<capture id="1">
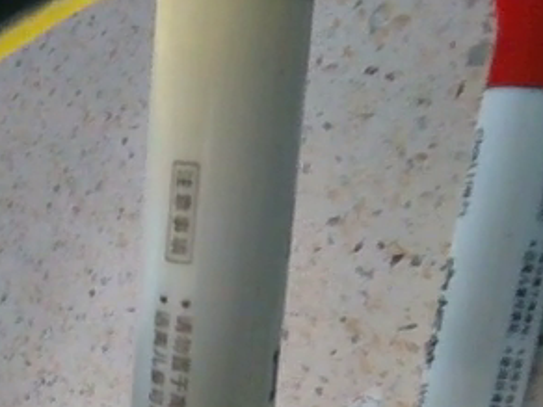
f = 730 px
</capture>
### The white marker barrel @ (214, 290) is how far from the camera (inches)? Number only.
2.6

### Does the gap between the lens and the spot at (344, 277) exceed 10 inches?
No

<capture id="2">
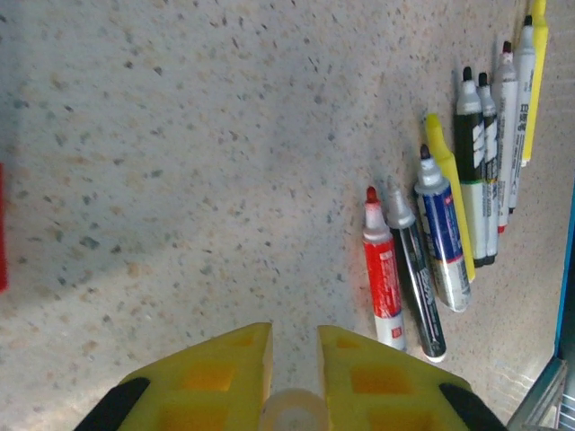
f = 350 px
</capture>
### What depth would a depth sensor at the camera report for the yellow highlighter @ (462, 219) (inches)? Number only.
8.3

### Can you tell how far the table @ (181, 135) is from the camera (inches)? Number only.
4.5

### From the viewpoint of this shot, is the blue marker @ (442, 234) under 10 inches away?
Yes

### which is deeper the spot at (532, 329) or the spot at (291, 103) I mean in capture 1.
spot at (532, 329)

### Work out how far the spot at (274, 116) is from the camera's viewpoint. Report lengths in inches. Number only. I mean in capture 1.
2.6

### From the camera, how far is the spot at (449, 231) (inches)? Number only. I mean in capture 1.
5.4

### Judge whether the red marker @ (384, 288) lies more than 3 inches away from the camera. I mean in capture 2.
Yes

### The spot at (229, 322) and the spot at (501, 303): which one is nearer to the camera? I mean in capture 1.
spot at (229, 322)

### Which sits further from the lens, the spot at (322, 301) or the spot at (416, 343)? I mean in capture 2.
spot at (416, 343)

